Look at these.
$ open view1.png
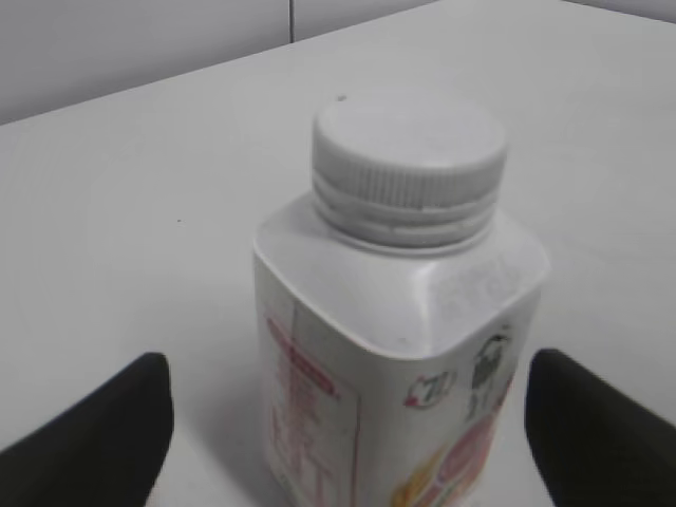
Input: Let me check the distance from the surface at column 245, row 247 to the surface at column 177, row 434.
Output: approx. 3.8 inches
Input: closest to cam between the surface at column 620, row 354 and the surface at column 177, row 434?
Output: the surface at column 177, row 434
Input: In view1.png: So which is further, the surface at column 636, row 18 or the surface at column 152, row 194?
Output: the surface at column 636, row 18
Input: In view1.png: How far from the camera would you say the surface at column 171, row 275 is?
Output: approx. 9.0 inches
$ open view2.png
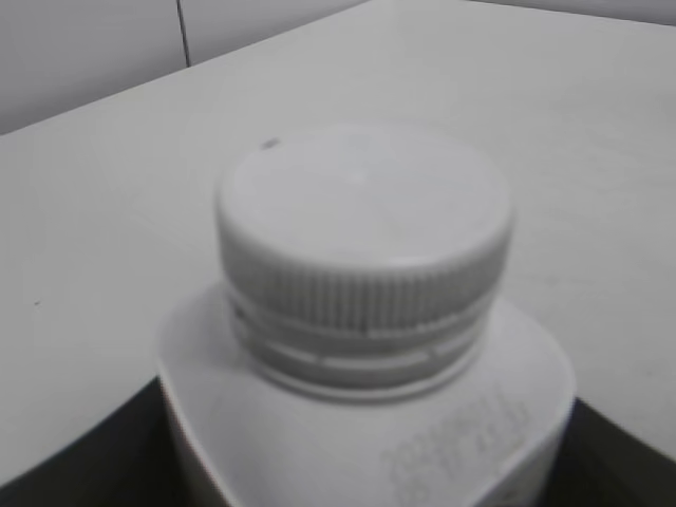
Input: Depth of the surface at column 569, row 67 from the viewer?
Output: approx. 17.3 inches
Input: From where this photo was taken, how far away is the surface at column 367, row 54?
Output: approx. 18.5 inches
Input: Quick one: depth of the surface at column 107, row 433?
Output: approx. 3.3 inches
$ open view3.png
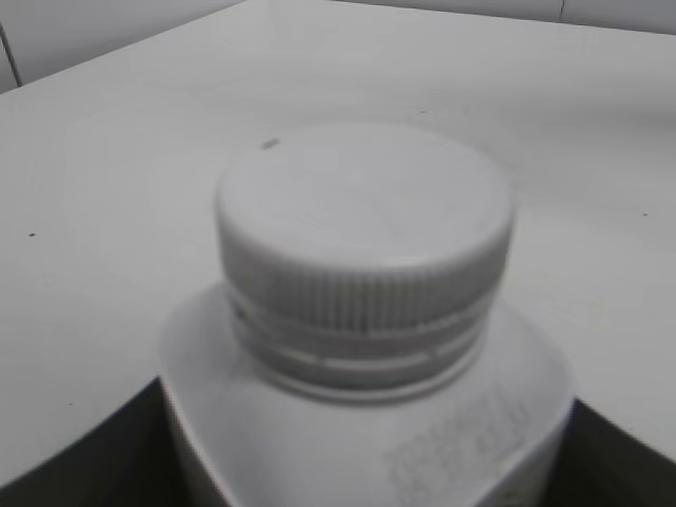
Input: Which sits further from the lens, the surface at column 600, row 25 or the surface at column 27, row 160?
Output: the surface at column 600, row 25
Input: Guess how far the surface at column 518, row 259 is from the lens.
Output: approx. 9.2 inches
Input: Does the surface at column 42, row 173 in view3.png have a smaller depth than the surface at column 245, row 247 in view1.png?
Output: no
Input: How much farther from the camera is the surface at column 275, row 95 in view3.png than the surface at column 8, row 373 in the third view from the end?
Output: 7.8 inches
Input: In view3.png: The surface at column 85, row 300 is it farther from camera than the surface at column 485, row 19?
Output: no
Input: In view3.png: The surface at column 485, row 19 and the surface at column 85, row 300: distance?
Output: approx. 19.8 inches
